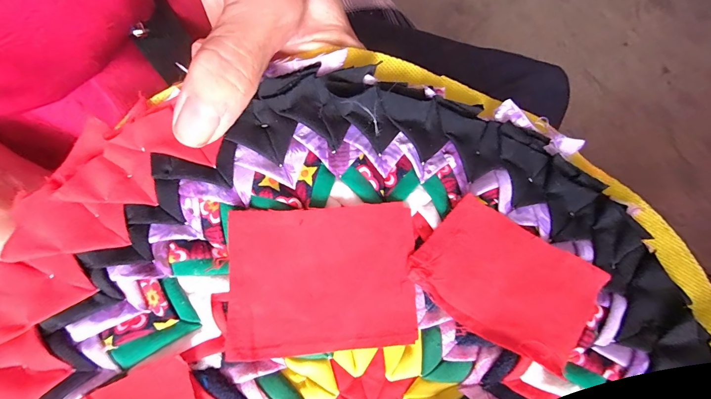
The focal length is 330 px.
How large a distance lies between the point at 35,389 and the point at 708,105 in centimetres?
153.9

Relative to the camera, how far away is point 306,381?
0.415ft

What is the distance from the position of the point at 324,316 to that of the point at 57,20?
0.572ft

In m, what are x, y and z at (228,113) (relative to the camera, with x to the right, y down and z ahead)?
(-0.048, -0.033, 0.125)

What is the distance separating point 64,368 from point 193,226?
7.0cm

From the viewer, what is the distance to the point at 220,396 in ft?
0.397

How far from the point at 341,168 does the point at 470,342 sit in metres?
0.087

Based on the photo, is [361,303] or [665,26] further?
[665,26]

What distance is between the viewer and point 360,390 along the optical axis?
0.128 metres

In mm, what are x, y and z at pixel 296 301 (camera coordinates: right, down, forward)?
(-23, 39, 126)

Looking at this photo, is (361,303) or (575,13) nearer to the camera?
(361,303)

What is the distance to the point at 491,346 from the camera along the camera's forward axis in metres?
0.130

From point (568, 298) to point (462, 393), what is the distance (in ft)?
0.188

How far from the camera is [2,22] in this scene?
13.4 cm

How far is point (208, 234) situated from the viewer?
0.128 meters

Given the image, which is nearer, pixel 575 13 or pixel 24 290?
pixel 24 290

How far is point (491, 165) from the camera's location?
0.150 m

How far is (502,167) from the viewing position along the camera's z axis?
0.489ft

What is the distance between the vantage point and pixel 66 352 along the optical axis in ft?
0.405

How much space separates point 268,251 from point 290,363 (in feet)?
0.145

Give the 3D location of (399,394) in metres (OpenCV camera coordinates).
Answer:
(0.017, 0.076, 0.129)
